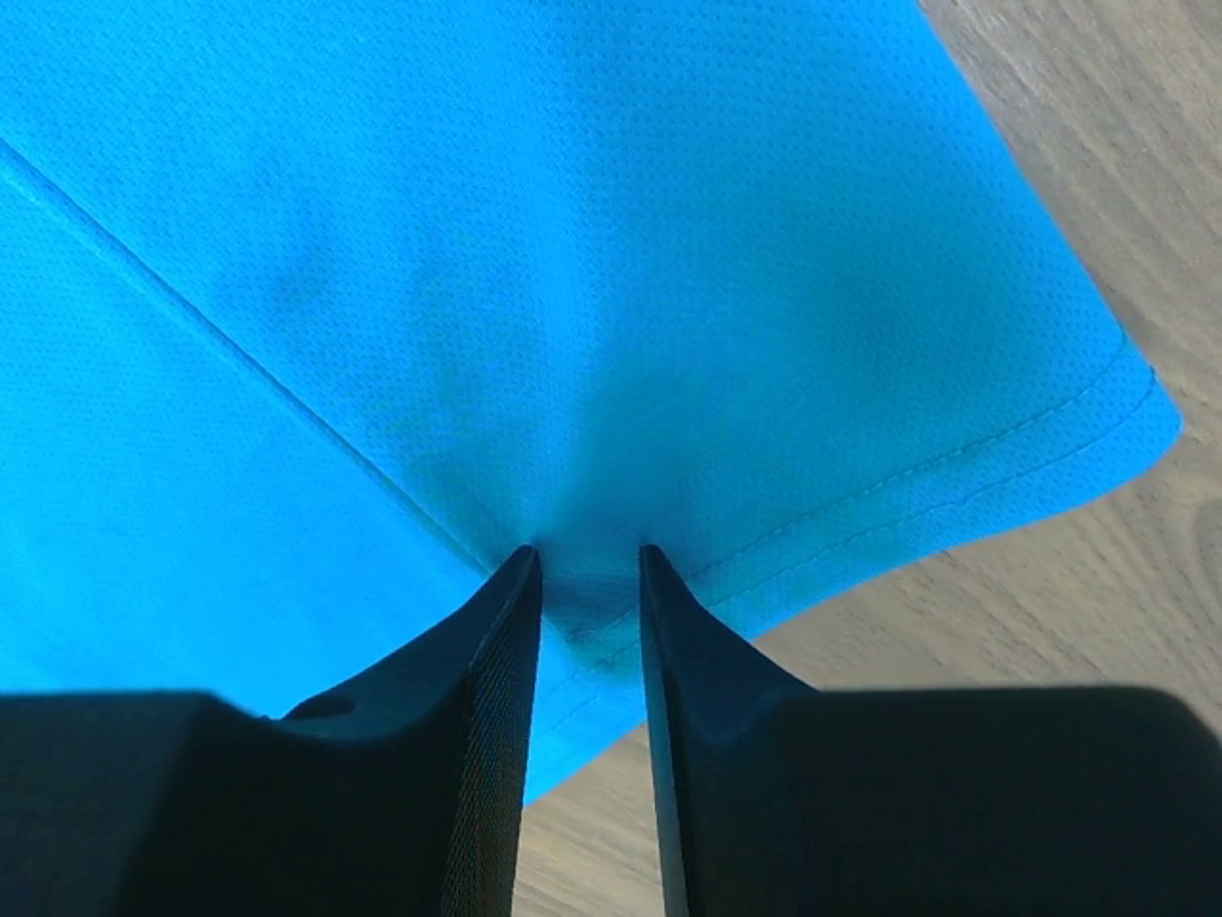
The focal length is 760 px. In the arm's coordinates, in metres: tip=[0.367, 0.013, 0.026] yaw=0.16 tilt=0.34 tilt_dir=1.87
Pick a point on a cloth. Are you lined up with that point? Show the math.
Cloth: pixel (392, 295)
Where the gripper would land: (590, 545)
Gap right in the picture ≈ -0.032 m
Gap up in the picture ≈ 0.053 m
Picture right, in the arm's axes = (cos(yaw), sin(yaw)) = (cos(0.16), sin(0.16)) = (0.987, 0.159)
Picture up, in the arm's axes = (-sin(yaw), cos(yaw)) = (-0.159, 0.987)
Move = gap right × picture right + gap up × picture up = -0.032 × (0.987, 0.159) + 0.053 × (-0.159, 0.987) = (-0.040, 0.047) m
Target = tip + move = (0.367, 0.013) + (-0.040, 0.047) = (0.327, 0.060) m
Distance to move = √((-0.040)² + 0.047²) = 0.062 m
Lined up (within 0.02 m)? 0.062 ≥ 0.02, so no
